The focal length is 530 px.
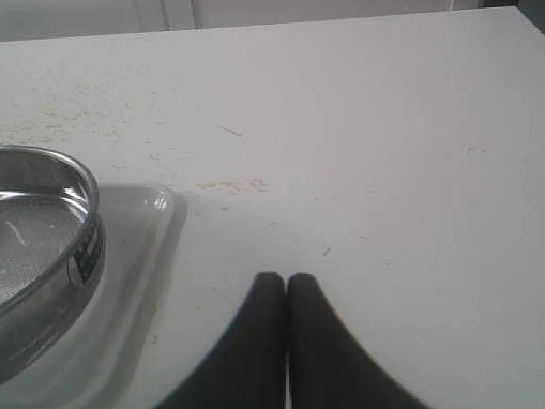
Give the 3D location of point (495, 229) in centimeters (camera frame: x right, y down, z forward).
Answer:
(15.1, 1.7, 35.9)

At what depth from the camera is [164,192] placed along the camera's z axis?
1.348ft

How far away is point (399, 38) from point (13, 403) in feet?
1.762

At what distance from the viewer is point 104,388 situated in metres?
0.287

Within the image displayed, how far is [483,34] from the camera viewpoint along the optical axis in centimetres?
61.2

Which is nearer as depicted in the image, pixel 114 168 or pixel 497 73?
pixel 114 168

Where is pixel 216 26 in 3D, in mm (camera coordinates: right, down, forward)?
(-92, -293, 855)

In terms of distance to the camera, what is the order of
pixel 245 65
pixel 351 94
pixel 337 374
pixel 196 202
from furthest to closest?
pixel 245 65 > pixel 351 94 > pixel 196 202 > pixel 337 374

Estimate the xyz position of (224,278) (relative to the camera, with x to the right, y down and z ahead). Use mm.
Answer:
(-31, 48, 346)

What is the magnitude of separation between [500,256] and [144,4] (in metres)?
0.698

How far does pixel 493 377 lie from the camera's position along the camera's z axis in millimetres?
277

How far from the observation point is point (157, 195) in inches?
16.09

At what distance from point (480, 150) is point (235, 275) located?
0.231 meters

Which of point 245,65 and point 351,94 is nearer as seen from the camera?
point 351,94

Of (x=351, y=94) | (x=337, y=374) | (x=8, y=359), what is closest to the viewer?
(x=337, y=374)

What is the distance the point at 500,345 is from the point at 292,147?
23.5cm

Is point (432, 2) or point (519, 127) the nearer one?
point (519, 127)

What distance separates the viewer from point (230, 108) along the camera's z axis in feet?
1.717

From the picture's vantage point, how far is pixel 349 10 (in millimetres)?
834

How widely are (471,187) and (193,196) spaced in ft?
0.698

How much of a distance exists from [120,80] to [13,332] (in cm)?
38.5

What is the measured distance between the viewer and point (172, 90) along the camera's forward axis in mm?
564

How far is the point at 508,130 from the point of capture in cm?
45.2
